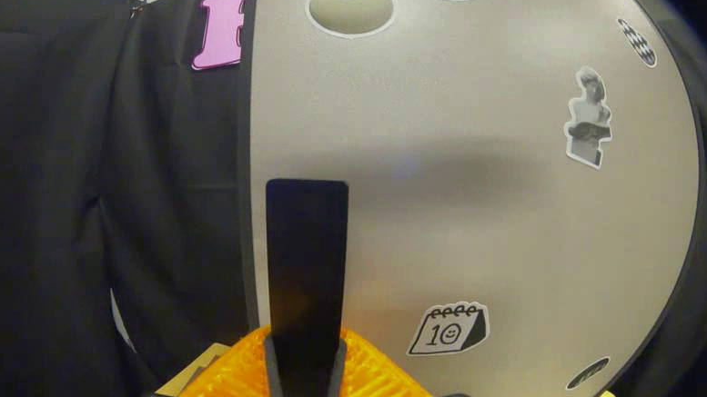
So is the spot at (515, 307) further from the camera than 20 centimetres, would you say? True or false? false
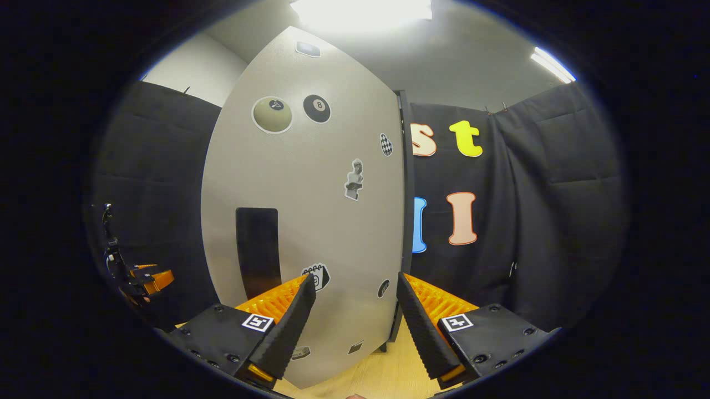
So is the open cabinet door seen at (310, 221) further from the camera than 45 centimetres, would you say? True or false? false
